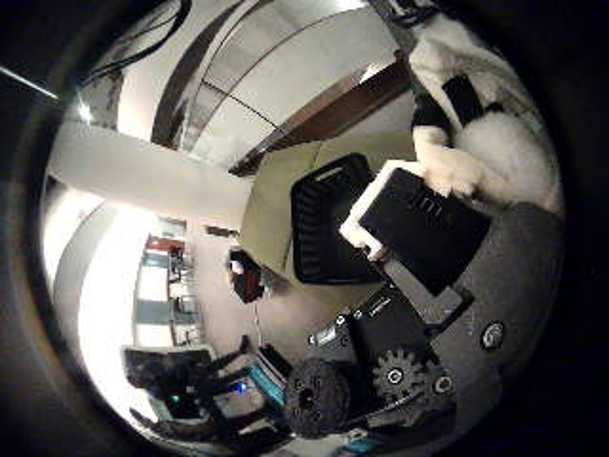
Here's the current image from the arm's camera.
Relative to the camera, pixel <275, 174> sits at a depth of 91.6 cm.
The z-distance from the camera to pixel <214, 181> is 102.0 cm.
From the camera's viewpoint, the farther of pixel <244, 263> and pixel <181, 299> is pixel <181, 299>.
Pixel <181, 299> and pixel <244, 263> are 465.5 cm apart.
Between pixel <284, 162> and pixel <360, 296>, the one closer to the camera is pixel <360, 296>.
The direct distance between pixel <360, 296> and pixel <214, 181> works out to 123.4 cm.
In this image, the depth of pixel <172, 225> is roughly 656.0 cm.
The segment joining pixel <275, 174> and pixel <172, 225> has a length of 934.6 cm.
